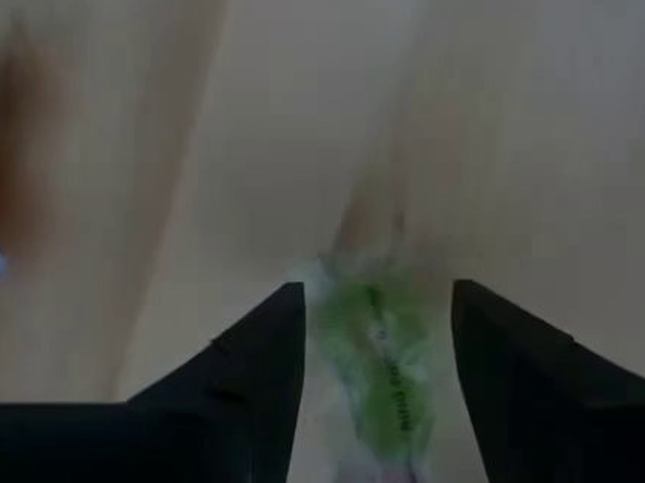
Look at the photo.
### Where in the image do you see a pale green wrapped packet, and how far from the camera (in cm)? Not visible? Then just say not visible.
x=373, y=351, 12.0 centimetres

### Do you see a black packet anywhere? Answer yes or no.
no

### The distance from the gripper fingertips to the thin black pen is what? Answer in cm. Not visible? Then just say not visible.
not visible

